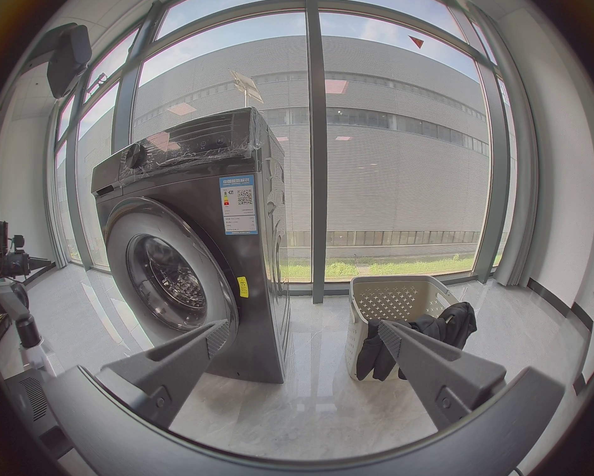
Order the machine at (191, 244) and the spot at pixel (164, 259) by distance to the camera: which is closest? the machine at (191, 244)
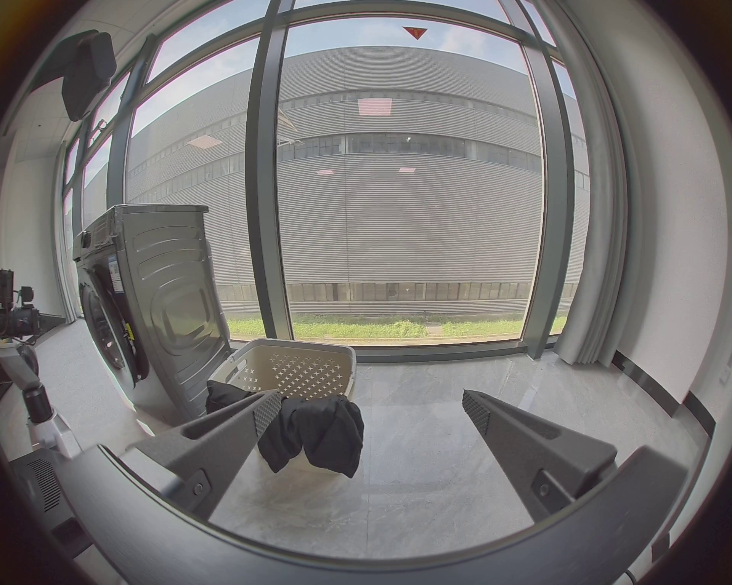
Order the clothes at (320, 430) and the spot at pixel (288, 172) by distance to the camera: which is closest? the clothes at (320, 430)
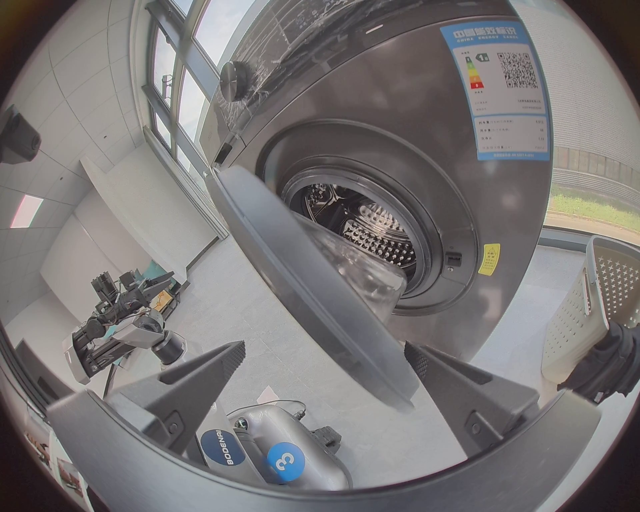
Order the spot at pixel (448, 319) and the spot at pixel (314, 369) by distance to the camera: which is closest? the spot at pixel (448, 319)
